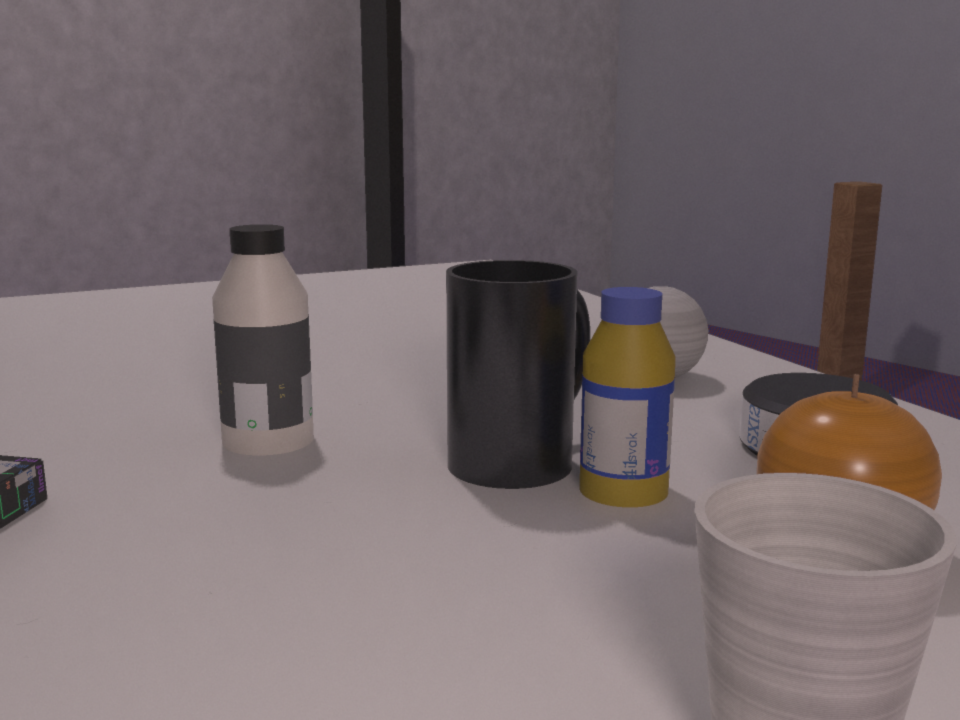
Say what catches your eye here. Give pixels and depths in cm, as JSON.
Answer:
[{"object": "mug", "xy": [513, 371], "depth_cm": 51.7}]

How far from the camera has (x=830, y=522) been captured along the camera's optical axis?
326mm

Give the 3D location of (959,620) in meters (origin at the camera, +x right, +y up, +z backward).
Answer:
(0.190, -0.103, -0.404)

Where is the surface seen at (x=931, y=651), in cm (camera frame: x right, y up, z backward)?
(16.9, -10.9, -38.1)

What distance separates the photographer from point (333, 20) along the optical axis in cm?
349.6

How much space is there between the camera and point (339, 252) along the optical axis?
3700 mm

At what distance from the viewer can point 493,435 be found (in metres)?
0.527

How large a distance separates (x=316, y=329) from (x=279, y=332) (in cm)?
31.4

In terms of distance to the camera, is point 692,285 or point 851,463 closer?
point 851,463

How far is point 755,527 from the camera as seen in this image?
0.327 m

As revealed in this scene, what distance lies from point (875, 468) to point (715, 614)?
161 mm

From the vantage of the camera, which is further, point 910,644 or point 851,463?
point 851,463

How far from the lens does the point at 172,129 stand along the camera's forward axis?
3187 millimetres

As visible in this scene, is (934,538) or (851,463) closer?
(934,538)

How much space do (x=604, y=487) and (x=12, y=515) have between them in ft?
0.948

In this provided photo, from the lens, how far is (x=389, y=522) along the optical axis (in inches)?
19.39

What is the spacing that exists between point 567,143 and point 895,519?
419.3 centimetres

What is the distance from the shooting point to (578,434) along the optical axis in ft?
2.024
